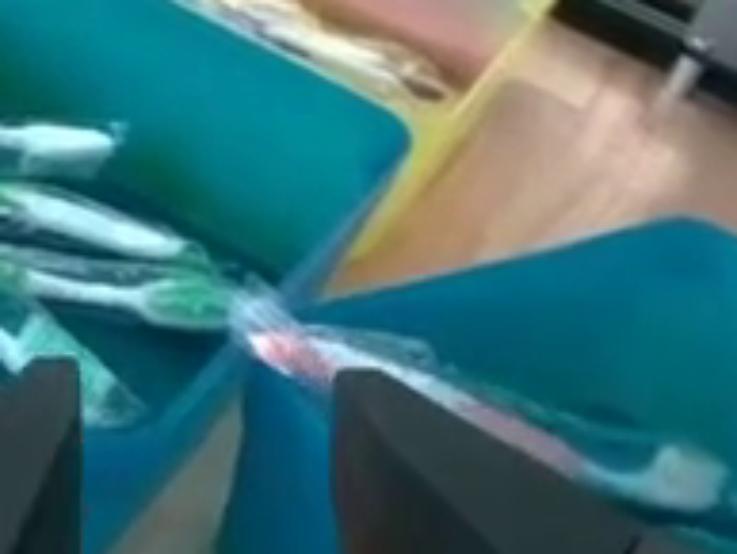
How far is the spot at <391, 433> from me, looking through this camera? Approx. 91 mm
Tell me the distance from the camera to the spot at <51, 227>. Approx. 371 mm
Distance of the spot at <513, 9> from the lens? Approx. 543 mm
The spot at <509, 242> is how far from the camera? Approx. 489 mm
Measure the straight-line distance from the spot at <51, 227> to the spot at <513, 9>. Approx. 252 mm
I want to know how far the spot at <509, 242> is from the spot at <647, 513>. Approx. 145 mm
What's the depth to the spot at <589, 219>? Approx. 523 mm
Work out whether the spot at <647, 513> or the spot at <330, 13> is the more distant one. The spot at <330, 13>
